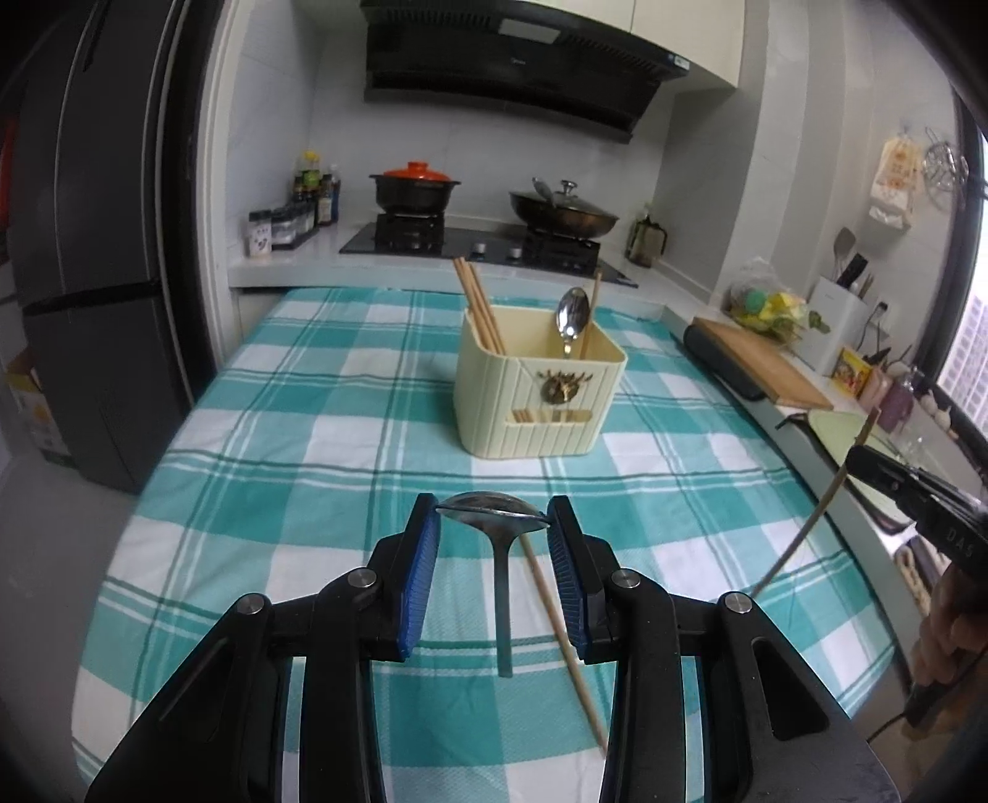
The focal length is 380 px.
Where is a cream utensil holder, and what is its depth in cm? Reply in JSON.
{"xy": [540, 396], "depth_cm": 36.7}
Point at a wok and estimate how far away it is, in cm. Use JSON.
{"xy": [562, 210], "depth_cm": 85.4}
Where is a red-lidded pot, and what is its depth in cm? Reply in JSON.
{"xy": [413, 186], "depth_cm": 82.2}
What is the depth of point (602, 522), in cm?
35.5
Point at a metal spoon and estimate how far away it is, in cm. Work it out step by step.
Location: (570, 322)
Opposite edges: (562, 340), (583, 288)
Span in pixels = √((583 − 562)² + (340 − 288)²) = 56 px
Real span ≈ 6.9 cm
Depth = focal length × real span ÷ span in pixels = 380 × 6.9 ÷ 56 = 46.8 cm
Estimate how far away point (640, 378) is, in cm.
61.6
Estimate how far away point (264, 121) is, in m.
0.61
